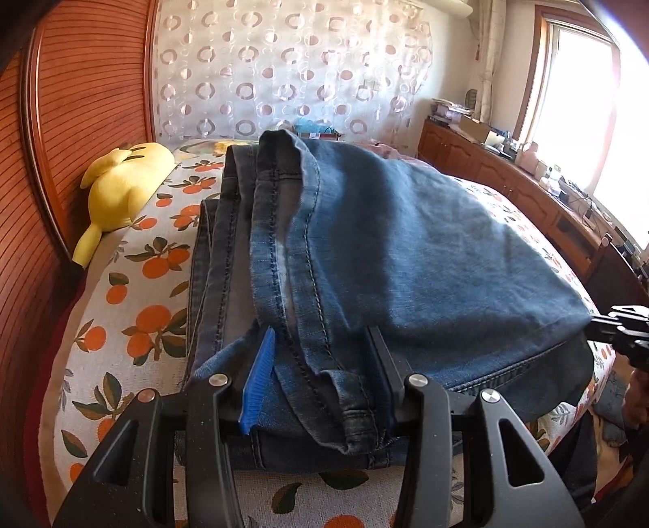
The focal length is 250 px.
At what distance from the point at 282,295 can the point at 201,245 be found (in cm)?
10.9

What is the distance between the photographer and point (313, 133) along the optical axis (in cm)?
164.9

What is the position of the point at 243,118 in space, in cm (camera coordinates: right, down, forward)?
(-56.4, -116.4, 157.9)

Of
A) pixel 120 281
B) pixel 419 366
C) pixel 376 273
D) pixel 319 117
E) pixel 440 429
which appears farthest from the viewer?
pixel 319 117

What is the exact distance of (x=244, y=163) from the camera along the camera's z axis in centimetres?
16.9

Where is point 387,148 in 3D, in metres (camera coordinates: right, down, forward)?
(0.397, -0.731, 1.307)

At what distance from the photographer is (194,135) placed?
62.04 inches

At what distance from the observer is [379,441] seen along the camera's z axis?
7.9 cm

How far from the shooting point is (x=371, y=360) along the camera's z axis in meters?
0.093

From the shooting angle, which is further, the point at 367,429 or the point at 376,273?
the point at 376,273

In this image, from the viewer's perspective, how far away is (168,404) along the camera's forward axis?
64 mm

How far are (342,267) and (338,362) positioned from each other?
1.90 inches

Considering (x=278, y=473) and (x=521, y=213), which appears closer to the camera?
(x=278, y=473)

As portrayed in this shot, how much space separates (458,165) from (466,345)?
6.270ft

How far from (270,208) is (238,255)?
0.037 metres

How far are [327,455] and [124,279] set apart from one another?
18.9cm

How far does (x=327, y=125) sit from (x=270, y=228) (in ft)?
6.436

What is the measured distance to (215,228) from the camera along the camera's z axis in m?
0.167

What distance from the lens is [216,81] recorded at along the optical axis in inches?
52.05

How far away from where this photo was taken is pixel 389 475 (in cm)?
9.6

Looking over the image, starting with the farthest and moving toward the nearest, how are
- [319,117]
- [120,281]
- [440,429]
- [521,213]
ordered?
[319,117] > [521,213] > [120,281] > [440,429]

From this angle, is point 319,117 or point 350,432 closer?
point 350,432

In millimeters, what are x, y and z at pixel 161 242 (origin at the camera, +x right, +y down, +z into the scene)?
(-141, -28, 193)
